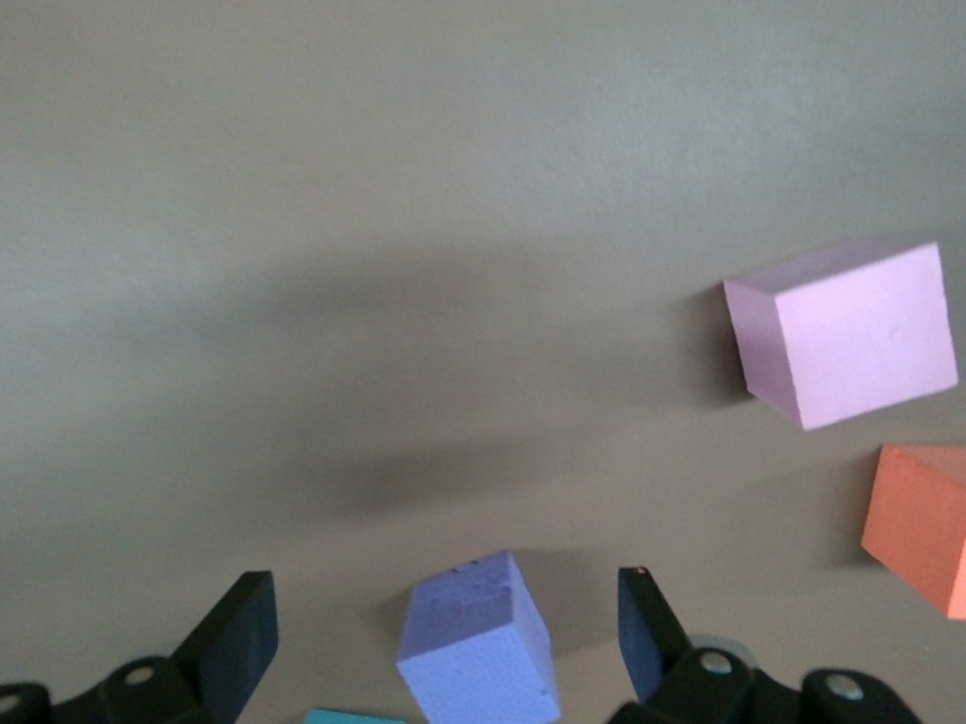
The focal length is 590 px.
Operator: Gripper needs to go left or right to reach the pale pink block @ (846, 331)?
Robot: Right, I think.
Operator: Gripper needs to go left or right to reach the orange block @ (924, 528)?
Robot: Right, I think.
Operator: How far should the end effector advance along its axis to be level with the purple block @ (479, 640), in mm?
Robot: Approximately 93 mm.
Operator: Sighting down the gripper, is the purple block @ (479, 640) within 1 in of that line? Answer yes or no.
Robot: No.
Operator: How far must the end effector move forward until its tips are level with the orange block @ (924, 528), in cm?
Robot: 10.2 cm.
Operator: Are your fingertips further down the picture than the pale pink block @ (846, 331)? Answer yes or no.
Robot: Yes.
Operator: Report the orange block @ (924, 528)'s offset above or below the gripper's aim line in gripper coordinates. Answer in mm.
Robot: You'd move 29 mm down.
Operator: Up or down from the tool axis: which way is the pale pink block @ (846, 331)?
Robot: Move up.
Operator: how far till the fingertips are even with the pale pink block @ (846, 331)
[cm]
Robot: About 7.3 cm.
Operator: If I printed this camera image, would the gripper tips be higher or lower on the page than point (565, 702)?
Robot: The gripper tips are higher in the camera image.
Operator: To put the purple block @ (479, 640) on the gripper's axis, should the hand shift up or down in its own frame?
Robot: Move down.
